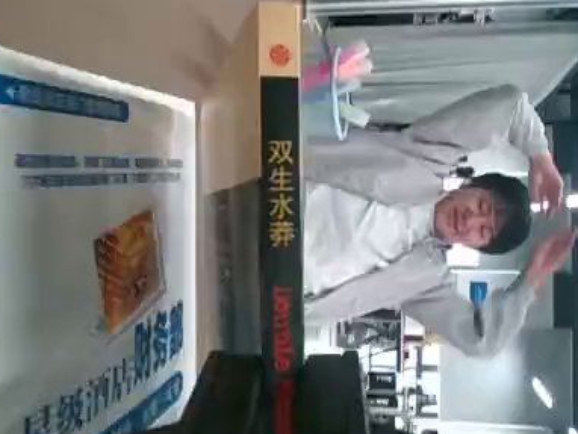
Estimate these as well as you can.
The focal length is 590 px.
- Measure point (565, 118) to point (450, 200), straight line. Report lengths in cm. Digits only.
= 534
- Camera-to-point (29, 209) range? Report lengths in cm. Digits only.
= 20
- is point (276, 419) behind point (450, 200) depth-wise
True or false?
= False.
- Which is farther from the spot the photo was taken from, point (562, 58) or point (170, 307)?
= point (562, 58)
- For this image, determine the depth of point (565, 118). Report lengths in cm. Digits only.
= 598
